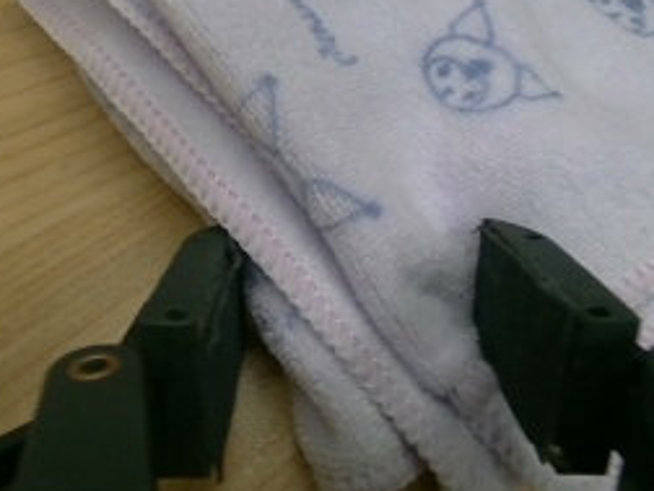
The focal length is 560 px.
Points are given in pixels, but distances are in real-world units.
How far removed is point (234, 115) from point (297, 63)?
0.013 meters

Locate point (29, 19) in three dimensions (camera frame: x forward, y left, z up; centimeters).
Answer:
(12.8, 7.1, 5.4)

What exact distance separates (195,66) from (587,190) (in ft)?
0.226

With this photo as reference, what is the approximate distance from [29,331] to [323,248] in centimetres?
5.6

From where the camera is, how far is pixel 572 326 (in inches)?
2.65

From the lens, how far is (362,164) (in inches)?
3.44

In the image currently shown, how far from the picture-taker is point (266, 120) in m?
0.084

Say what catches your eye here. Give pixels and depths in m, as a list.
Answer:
- towel (426, 92): 0.097 m

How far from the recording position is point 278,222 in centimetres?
8.7

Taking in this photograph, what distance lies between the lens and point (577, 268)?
0.249ft

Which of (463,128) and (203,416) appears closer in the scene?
(203,416)

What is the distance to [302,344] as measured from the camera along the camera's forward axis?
0.278ft

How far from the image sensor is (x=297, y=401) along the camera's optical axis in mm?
98

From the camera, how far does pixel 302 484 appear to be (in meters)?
0.098

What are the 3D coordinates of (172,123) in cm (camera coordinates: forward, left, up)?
(9.0, 2.5, 2.0)

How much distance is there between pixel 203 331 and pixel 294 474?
4.5 cm

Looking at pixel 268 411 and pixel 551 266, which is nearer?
pixel 551 266

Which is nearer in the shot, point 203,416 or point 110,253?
point 203,416
